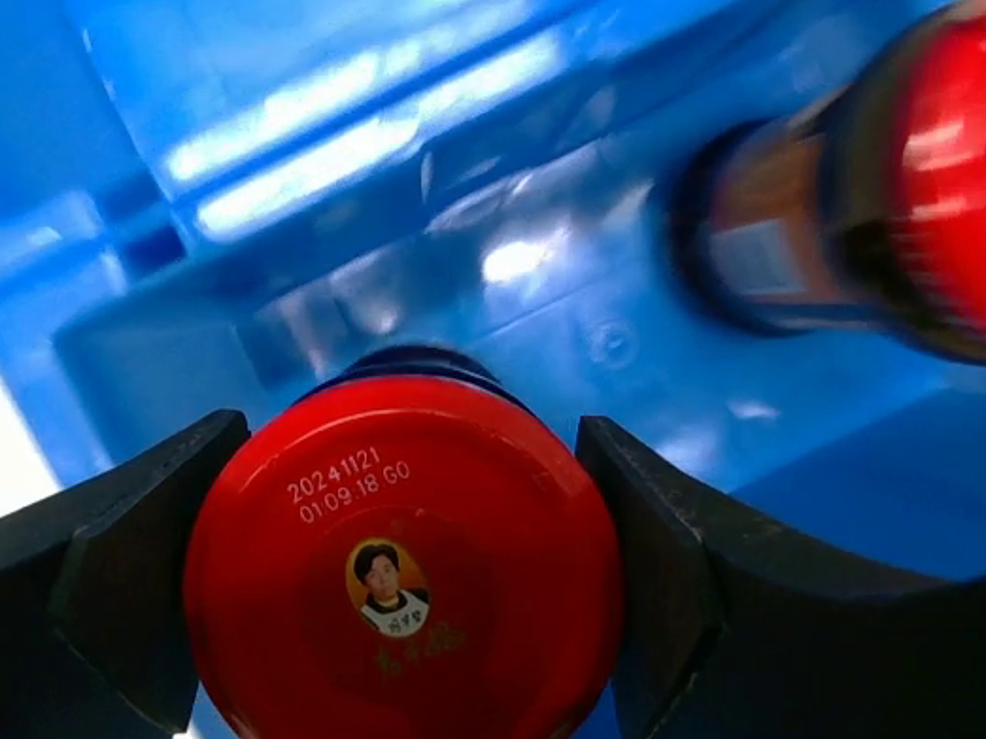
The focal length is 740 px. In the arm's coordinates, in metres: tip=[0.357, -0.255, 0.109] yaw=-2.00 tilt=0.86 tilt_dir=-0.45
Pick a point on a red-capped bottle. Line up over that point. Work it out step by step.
Red-capped bottle: pixel (405, 571)
Spot straight below the gripper: (408, 431)
Offset right in the image ≈ 0.000 m
Offset up in the image ≈ -0.013 m
Image right, in the arm's axes = (cos(yaw), sin(yaw)) = (cos(-2.00), sin(-2.00)) = (-0.416, -0.909)
Image up, in the arm's axes = (-sin(yaw), cos(yaw)) = (0.909, -0.416)
Move = offset right × image right + offset up × image up = 0.000 × (-0.416, -0.909) + (-0.013) × (0.909, -0.416) = (-0.012, 0.005) m
Goal = tip + move = (0.357, -0.255) + (-0.012, 0.005) = (0.345, -0.250) m
Length of the move = √((-0.012)² + 0.005²) = 0.013 m
Lined up before the move (within 0.02 m)? 0.013 < 0.02, so yes
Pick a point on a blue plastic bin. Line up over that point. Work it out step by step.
Blue plastic bin: pixel (225, 142)
Spot straight below the gripper: (408, 431)
Offset right in the image ≈ -0.032 m
Offset up in the image ≈ 0.053 m
Image right, in the arm's axes = (cos(yaw), sin(yaw)) = (cos(-2.00), sin(-2.00)) = (-0.416, -0.909)
Image up, in the arm's axes = (-sin(yaw), cos(yaw)) = (0.909, -0.416)
Move = offset right × image right + offset up × image up = -0.032 × (-0.416, -0.909) + 0.053 × (0.909, -0.416) = (0.061, 0.007) m
Goal = tip + move = (0.357, -0.255) + (0.061, 0.007) = (0.418, -0.248) m
Length of the move = √(0.061² + 0.007²) = 0.061 m
Lined up before the move (within 0.02 m)? 0.061 ≥ 0.02, so no
